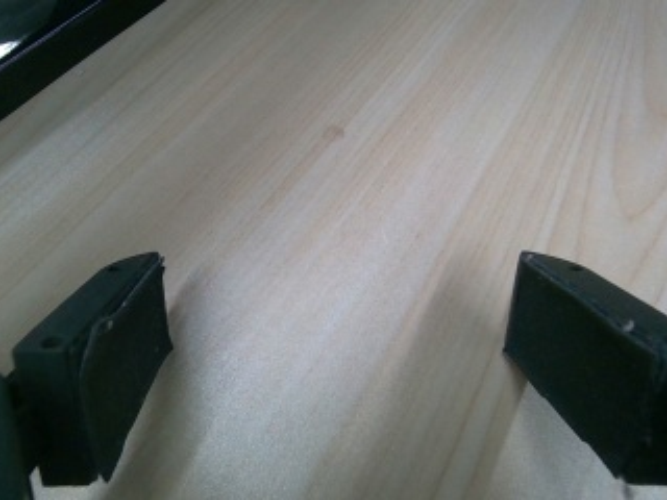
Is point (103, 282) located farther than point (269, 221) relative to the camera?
No

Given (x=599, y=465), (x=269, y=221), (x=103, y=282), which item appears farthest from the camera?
(x=269, y=221)

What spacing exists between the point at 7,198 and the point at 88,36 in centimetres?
6.2

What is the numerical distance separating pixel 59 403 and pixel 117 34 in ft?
0.446

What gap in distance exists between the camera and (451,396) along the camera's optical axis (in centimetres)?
10.1

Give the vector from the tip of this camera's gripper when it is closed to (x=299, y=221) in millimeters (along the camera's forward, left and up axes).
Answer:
(5, 9, 15)

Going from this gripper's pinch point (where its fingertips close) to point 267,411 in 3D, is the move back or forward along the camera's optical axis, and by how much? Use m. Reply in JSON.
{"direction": "back", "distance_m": 0.018}

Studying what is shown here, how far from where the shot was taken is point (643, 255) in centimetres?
12.2

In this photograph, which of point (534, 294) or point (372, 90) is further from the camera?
point (372, 90)

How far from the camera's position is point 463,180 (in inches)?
5.11

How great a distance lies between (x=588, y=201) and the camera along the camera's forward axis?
0.425 ft

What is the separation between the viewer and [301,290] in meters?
0.109

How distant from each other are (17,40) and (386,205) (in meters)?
0.119

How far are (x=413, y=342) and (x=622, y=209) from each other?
0.072m

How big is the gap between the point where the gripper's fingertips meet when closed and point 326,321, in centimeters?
1.2

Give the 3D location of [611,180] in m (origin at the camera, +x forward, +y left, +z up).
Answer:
(0.134, -0.078, 0.020)

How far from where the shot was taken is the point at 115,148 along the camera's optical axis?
12.5cm

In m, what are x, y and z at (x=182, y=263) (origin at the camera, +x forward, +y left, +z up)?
(0.110, 0.038, -0.003)

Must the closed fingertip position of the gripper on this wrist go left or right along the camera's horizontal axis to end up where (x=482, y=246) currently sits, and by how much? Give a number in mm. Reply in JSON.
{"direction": "right", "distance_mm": 38}

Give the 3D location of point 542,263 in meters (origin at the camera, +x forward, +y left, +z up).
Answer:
(0.084, -0.037, -0.002)

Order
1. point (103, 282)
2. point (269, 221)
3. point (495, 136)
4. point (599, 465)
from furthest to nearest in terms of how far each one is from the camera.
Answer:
point (495, 136)
point (269, 221)
point (599, 465)
point (103, 282)

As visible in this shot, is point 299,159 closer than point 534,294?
No

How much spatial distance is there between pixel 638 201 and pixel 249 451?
12.1 cm

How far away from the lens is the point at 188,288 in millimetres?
107

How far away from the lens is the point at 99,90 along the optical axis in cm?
13.5

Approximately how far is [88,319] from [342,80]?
0.111 metres

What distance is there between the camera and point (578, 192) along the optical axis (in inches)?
5.14
